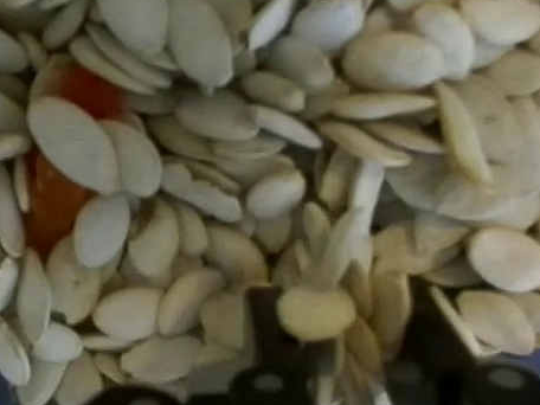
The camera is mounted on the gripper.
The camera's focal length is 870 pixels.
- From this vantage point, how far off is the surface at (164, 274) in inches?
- Around 7.4 inches
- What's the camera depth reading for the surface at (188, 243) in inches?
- Around 7.3 inches
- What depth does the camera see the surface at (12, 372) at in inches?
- Around 7.6 inches
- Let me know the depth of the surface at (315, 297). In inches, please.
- Around 6.5 inches
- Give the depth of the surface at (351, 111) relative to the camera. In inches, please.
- Around 7.0 inches
